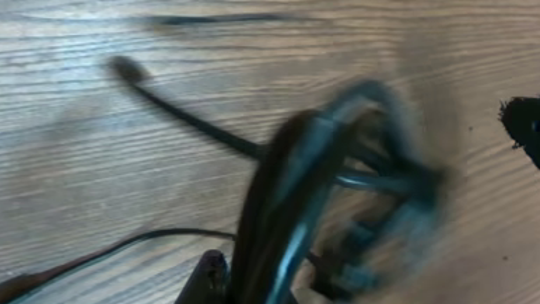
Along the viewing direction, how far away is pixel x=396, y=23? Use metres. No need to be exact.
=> 0.40m
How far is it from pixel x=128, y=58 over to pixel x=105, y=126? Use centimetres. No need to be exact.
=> 5cm
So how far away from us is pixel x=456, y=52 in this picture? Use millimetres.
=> 436mm
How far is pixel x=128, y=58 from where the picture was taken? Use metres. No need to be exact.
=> 0.30m
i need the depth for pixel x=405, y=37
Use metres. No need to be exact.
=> 0.41m
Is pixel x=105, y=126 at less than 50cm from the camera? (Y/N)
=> Y
